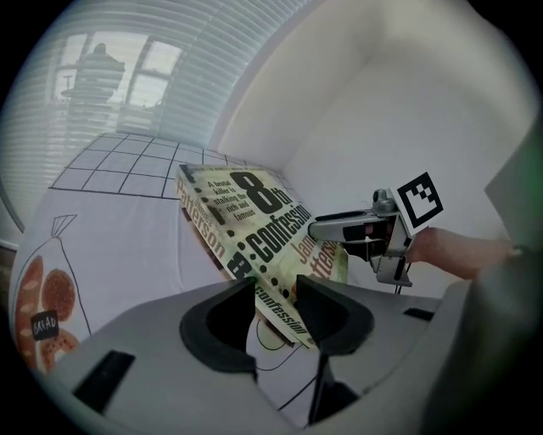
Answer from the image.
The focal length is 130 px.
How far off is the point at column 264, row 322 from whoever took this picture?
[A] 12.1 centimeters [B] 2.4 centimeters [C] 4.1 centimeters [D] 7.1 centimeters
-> [A] 12.1 centimeters
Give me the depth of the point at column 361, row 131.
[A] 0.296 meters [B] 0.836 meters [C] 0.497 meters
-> [A] 0.296 meters
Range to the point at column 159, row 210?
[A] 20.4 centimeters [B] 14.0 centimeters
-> [B] 14.0 centimeters
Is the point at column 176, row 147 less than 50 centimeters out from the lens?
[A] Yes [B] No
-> [A] Yes
